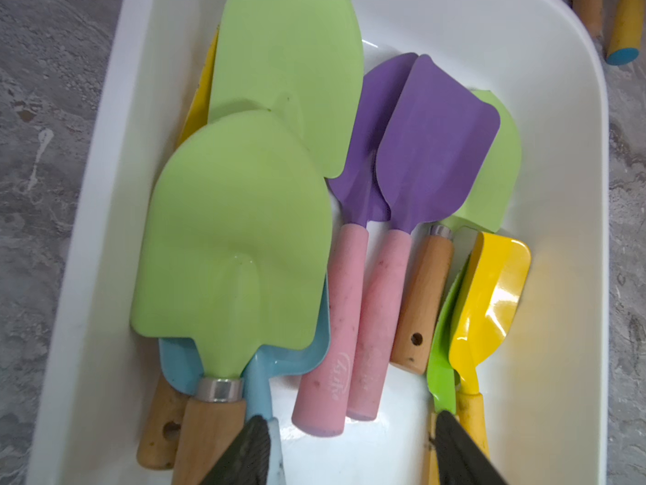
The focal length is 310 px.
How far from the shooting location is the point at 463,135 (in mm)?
189

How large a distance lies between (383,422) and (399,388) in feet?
0.07

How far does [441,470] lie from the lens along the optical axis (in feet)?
0.27

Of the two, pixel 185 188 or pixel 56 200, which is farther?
pixel 56 200

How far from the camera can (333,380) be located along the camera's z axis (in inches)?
5.52

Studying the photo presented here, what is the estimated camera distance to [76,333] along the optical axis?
8.6 centimetres

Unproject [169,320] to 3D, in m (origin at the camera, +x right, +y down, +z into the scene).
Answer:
(-0.056, 0.027, 0.118)

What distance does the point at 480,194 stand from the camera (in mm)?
197

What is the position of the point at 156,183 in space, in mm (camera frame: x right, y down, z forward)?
(-63, -21, 125)

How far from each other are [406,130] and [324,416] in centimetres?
14.9

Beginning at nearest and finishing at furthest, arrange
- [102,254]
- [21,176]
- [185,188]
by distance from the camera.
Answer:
[102,254] < [185,188] < [21,176]

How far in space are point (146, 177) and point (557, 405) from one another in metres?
0.24

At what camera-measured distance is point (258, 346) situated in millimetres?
132

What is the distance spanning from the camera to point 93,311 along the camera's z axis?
0.09m

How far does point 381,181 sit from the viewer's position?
18.3cm

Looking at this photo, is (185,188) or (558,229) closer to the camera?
(185,188)

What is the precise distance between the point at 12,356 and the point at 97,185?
106mm
